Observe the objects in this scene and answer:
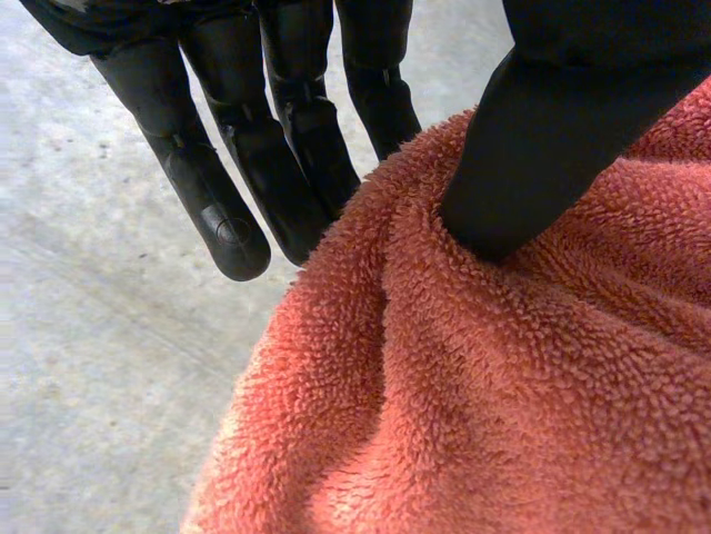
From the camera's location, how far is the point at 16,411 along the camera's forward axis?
0.537 m

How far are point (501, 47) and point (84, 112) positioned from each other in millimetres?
1087

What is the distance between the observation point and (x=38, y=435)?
0.540 m

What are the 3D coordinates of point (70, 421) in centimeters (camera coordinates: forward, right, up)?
(55.9, -37.0, -19.5)

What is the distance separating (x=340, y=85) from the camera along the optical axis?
919 millimetres

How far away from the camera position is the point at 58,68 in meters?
0.673

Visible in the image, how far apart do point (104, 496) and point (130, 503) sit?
0.032 meters

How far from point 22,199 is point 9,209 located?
0.021m

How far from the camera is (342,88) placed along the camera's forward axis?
920 mm

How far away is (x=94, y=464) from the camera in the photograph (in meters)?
0.558

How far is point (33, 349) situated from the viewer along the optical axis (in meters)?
0.562

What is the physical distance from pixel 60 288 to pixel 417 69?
0.878 meters

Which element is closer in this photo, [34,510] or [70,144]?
[34,510]

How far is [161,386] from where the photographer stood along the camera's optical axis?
2.026 ft

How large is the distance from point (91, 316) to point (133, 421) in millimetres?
156

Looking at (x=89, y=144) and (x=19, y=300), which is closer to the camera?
(x=19, y=300)

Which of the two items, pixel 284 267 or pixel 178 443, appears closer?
pixel 178 443

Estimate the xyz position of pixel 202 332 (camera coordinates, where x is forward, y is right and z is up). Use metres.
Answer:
(0.663, -0.234, -0.093)

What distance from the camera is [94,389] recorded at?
580mm

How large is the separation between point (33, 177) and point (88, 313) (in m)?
0.212

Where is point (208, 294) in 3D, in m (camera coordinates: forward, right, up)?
(0.682, -0.232, -0.037)
